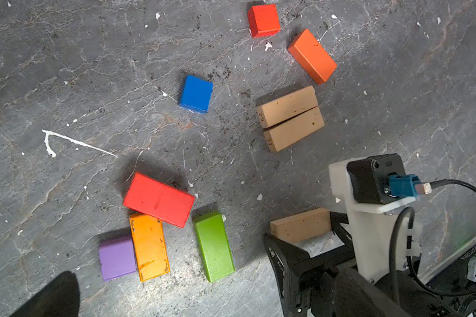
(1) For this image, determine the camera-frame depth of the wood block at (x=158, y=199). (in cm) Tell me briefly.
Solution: The depth of the wood block at (x=158, y=199) is 24.6 cm.
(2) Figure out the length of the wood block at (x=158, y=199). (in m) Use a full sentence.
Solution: Taking its longest dimension, the wood block at (x=158, y=199) measures about 0.061 m.
